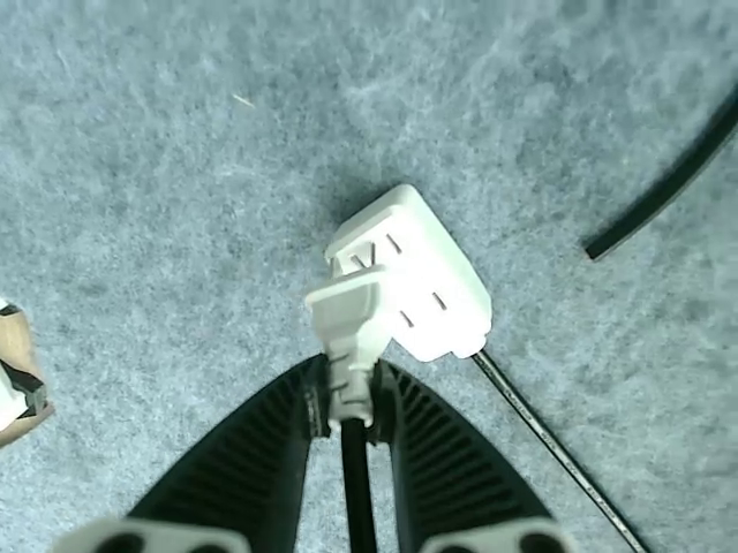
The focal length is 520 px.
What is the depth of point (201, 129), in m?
0.157
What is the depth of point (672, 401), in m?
0.172
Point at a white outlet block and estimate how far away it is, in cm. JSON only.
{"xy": [444, 302], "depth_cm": 14.9}
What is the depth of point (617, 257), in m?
0.154
